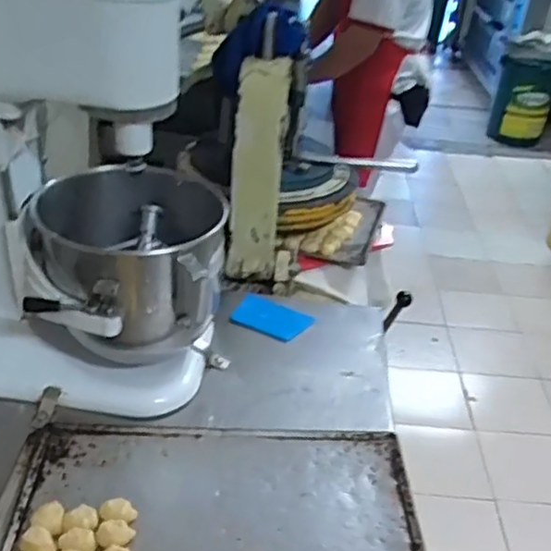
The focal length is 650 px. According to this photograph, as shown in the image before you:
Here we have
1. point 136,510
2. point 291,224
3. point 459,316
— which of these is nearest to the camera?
point 136,510

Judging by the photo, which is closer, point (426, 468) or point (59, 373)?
point (59, 373)

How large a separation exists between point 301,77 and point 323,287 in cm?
39.4

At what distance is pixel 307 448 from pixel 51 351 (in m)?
0.37

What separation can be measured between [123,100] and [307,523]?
0.52 metres

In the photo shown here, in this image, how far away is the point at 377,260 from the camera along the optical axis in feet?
4.65

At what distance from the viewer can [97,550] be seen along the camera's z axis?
67.3 centimetres

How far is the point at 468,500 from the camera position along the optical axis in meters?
1.77

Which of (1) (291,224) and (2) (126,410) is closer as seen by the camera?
(2) (126,410)

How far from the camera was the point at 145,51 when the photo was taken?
71.8 centimetres

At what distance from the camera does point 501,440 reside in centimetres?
198.4

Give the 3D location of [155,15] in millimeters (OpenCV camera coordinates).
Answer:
(-118, -256, 698)

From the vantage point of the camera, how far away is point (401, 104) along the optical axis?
2.08 meters

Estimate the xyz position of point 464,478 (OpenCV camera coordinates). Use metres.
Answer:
(0.550, 0.589, 1.816)

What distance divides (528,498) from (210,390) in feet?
4.26

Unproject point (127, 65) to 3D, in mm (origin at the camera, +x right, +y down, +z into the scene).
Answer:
(-154, -217, 727)

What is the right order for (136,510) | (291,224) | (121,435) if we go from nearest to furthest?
(136,510) < (121,435) < (291,224)

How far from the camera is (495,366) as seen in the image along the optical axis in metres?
2.35

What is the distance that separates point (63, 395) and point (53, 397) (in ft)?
0.04

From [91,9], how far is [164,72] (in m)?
0.10

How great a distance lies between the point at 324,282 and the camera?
1312mm

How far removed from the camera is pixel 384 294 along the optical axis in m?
1.43

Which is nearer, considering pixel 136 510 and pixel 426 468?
pixel 136 510
